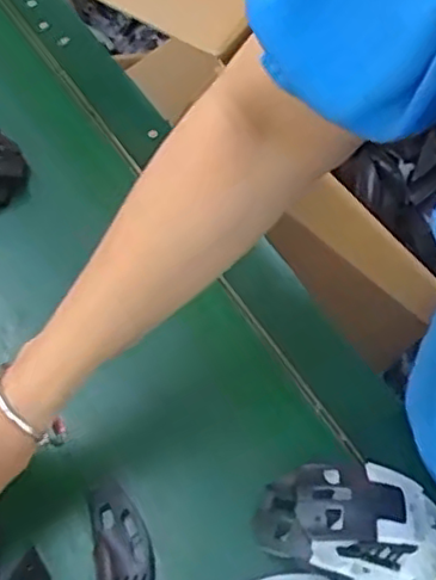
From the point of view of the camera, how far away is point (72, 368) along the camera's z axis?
41.9cm

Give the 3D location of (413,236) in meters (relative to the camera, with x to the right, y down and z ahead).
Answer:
(0.189, -0.052, 0.715)

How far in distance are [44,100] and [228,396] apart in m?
0.325

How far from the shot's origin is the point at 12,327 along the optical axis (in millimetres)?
564

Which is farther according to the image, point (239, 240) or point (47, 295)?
point (47, 295)

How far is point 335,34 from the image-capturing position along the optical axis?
0.263 metres

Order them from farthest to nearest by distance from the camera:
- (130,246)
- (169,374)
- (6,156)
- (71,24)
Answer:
(71,24), (6,156), (169,374), (130,246)

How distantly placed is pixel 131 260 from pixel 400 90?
0.656ft

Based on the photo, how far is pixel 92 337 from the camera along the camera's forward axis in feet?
1.374

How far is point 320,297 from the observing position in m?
0.778

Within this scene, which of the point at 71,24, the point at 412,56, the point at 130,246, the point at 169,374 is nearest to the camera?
the point at 412,56

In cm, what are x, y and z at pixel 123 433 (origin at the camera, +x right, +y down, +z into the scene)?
(-6.9, 10.5, 55.4)

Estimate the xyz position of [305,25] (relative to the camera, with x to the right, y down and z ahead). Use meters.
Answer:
(0.032, -0.096, 0.266)

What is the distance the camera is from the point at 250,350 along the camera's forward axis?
0.566m

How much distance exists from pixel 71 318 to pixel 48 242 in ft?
0.676

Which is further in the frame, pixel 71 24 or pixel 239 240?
pixel 71 24

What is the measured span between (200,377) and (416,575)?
20.3 cm

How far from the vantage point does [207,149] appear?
39.7cm

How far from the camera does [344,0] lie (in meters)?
0.258

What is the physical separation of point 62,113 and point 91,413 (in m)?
0.284

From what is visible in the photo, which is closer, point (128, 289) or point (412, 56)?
point (412, 56)

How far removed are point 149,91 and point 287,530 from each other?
60.6 centimetres

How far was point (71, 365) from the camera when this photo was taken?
1.373ft
